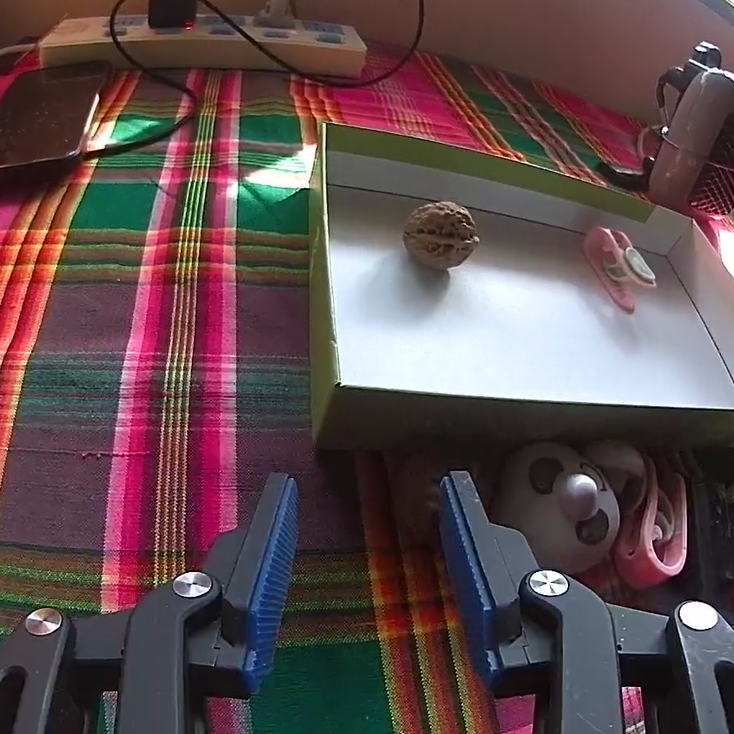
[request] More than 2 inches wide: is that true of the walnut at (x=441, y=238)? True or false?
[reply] false
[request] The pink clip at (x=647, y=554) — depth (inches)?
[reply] about 5.5 inches
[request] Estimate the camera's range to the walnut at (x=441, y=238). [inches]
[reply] about 8.0 inches
